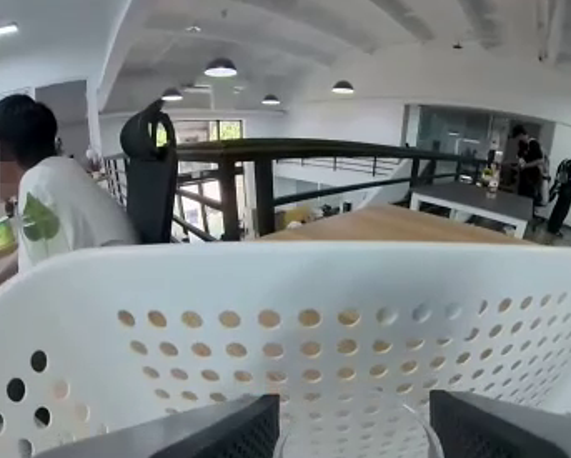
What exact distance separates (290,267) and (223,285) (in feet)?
0.087

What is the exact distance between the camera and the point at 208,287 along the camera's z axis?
3.79 inches

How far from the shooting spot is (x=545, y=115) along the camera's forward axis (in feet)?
11.529

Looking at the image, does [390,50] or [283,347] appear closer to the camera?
[283,347]

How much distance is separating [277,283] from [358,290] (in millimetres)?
32

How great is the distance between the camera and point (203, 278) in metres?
0.095

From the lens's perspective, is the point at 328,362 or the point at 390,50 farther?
the point at 390,50

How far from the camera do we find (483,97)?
4.409 metres

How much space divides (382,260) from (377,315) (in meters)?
0.025

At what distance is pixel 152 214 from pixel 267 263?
2.536 ft

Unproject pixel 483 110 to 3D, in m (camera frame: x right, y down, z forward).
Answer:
(4.308, -2.983, 4.528)

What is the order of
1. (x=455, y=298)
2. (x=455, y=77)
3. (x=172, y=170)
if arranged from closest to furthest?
(x=455, y=298)
(x=172, y=170)
(x=455, y=77)

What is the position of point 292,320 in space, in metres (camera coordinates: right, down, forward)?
(0.002, 0.037, 0.098)

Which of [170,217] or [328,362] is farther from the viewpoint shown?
[170,217]

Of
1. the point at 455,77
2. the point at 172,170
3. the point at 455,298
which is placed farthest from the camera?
the point at 455,77

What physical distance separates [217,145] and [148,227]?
14.20 inches

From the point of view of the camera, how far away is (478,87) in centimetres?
441.2

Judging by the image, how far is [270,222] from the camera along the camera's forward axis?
107.4 centimetres

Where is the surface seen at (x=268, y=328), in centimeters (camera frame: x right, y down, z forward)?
(-0.8, 4.0, 9.9)

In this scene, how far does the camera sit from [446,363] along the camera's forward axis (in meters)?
0.100

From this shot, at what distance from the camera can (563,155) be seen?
341.8 centimetres

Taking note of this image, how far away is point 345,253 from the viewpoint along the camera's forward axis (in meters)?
0.090

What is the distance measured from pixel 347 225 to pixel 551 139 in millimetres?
6428
